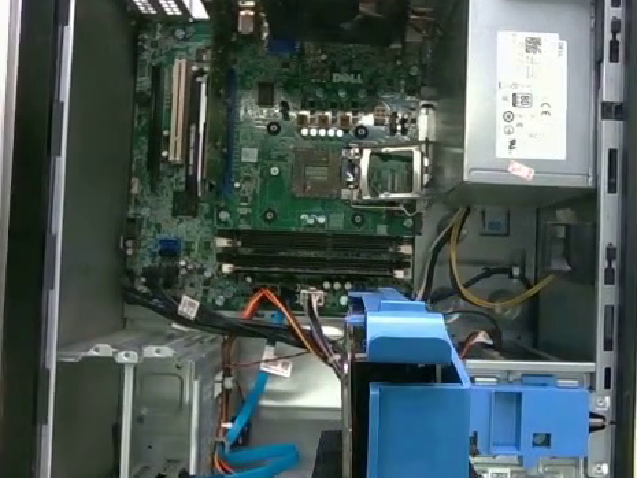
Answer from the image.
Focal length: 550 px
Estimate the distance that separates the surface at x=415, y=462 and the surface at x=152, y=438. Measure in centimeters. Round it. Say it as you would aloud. Forty-two centimetres
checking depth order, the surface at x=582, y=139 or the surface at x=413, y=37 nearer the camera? The surface at x=582, y=139
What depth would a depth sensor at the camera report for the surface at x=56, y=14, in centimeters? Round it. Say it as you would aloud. Thirty-two centimetres
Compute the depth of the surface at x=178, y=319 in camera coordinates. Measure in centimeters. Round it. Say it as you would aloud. Forty-one centimetres
